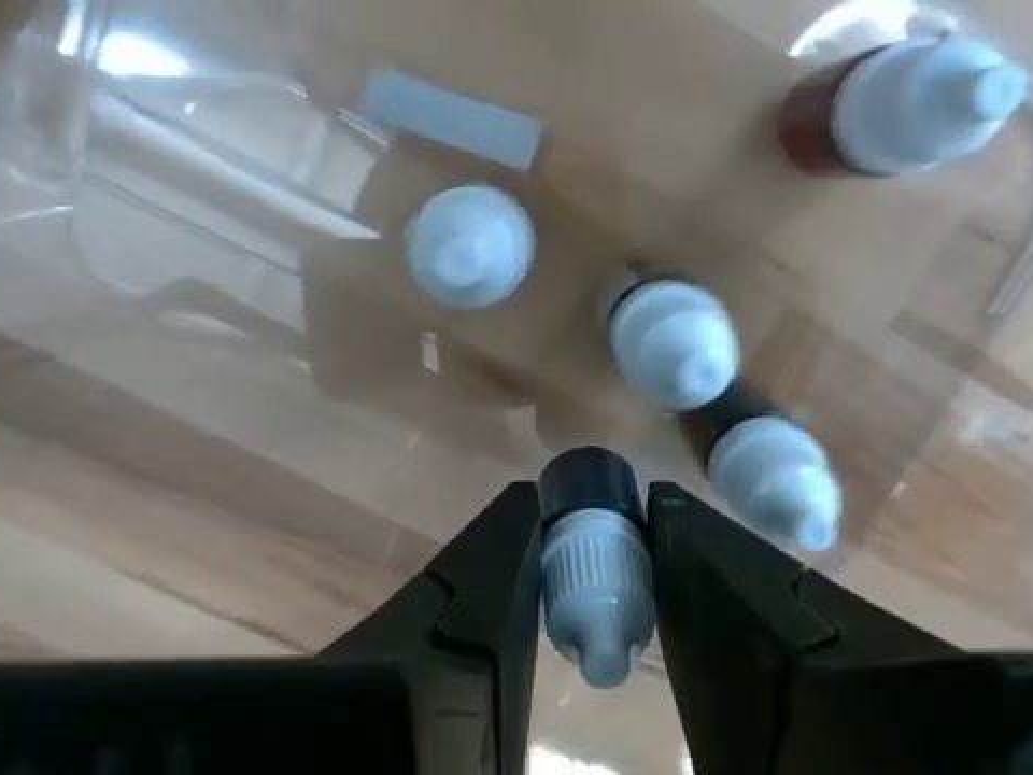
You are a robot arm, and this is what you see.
The white cap at <470, 233>: how wide (cm)? Roughly is fine.
Looks like 2 centimeters.
How much distance separates the camera from the white cap at <470, 233> (cm)? Roughly is fine.
Roughly 9 centimeters.
